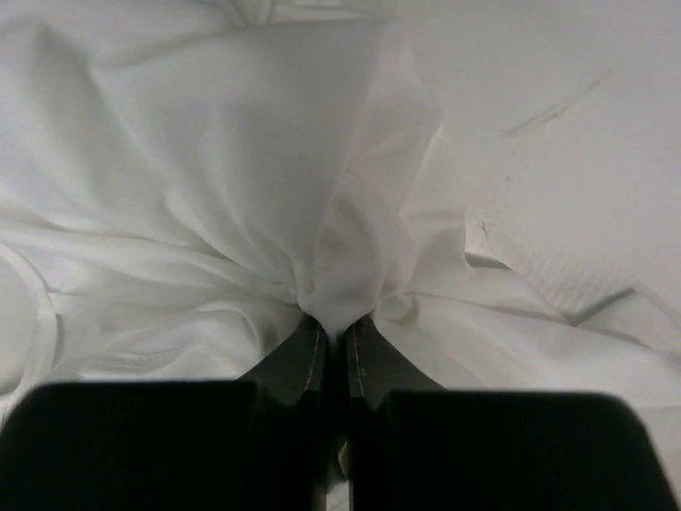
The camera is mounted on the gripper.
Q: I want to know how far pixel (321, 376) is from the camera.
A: It's 8.1 cm away.
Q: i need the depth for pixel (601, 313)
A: About 16.4 cm.
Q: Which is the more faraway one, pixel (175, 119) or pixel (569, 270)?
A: Pixel (569, 270) is farther.
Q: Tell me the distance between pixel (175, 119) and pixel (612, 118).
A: That's roughly 15.6 cm.
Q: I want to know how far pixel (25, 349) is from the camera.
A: Pixel (25, 349) sits about 15.9 cm away.
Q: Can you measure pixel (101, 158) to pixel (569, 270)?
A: My estimate is 17.7 cm.
